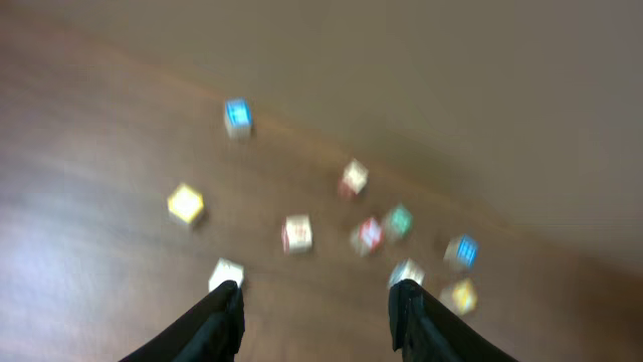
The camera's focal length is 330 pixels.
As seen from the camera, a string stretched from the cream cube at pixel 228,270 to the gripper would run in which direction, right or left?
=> right
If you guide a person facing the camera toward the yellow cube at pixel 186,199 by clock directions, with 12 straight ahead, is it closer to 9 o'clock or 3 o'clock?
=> 3 o'clock
